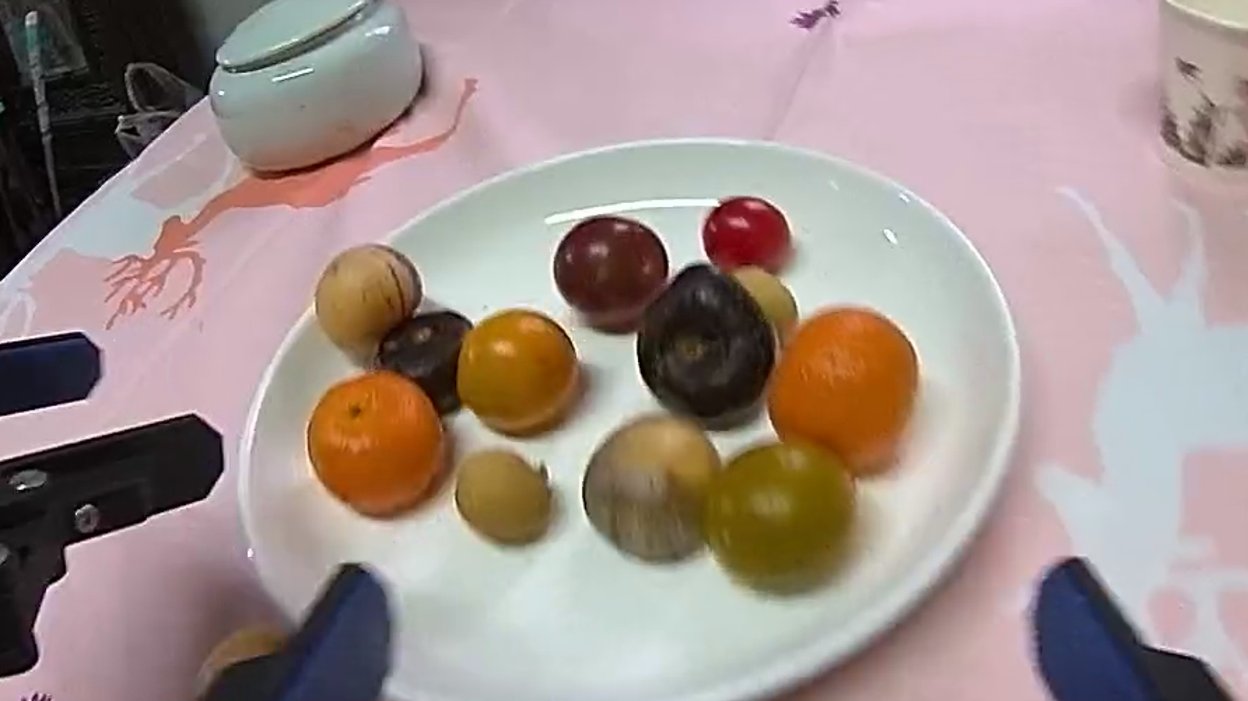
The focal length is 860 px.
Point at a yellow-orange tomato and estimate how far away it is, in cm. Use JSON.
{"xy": [515, 367], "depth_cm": 26.9}
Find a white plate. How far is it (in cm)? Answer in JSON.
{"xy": [554, 638], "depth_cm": 22.6}
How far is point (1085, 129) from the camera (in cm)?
37.4
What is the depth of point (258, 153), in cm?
46.0
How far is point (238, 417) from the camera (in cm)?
31.7
